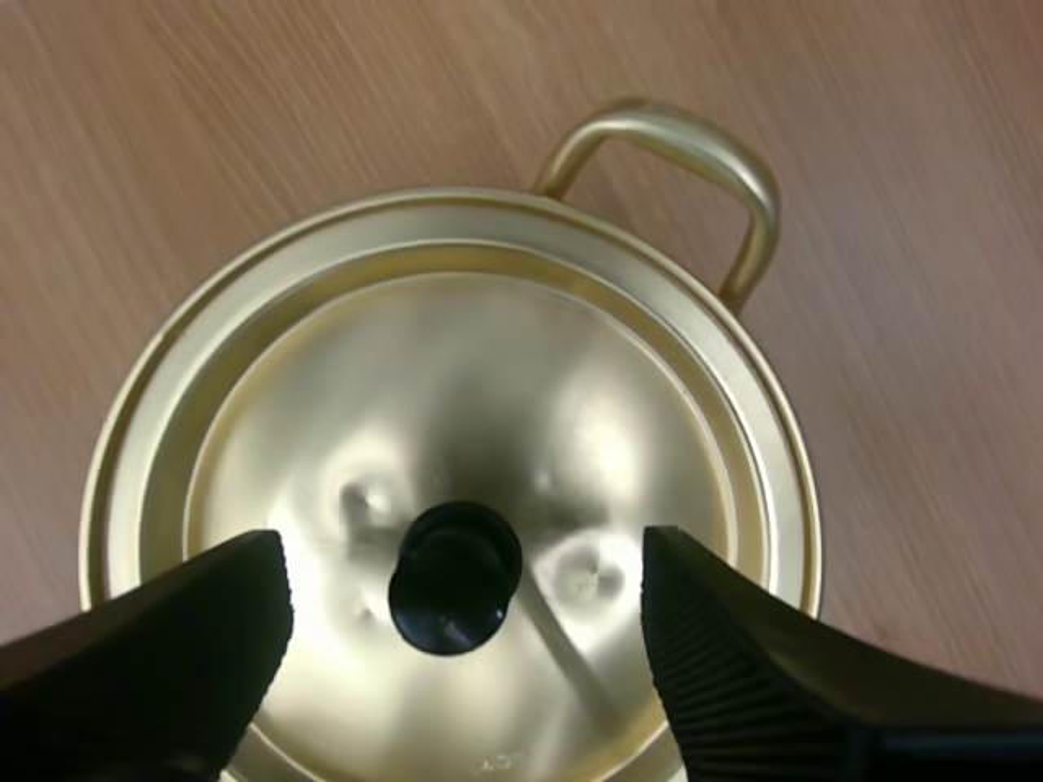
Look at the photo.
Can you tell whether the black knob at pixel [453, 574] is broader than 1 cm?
yes

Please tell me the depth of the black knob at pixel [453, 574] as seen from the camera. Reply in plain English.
12.4 cm from the camera.

